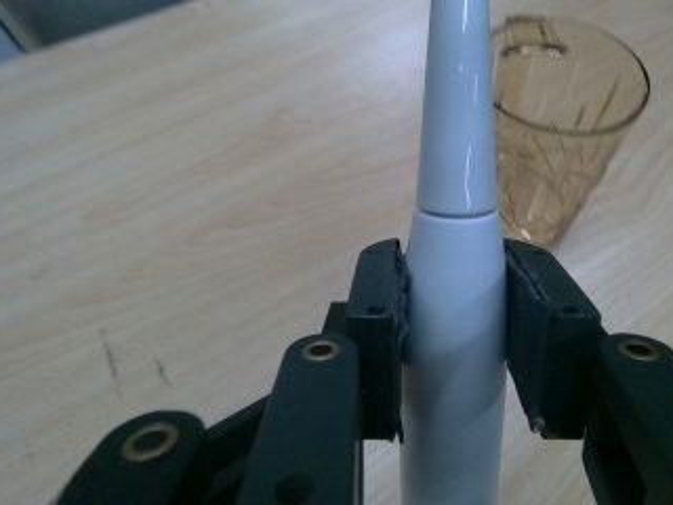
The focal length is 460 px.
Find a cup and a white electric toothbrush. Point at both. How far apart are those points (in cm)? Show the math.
Cup: pixel (573, 89), depth ≈ 23.9 cm
White electric toothbrush: pixel (455, 369), depth ≈ 9.4 cm
Difference in the image plane ≈ 13.5 cm
Depth difference = 23.9 - 9.4 = 14.5 cm
Straight-line distance = √(difference in the image plane² + depth difference²) = √(13.5² + 14.5²) = 19.8 cm
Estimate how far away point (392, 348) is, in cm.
7.6
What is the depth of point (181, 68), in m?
0.346
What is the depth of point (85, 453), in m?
0.211
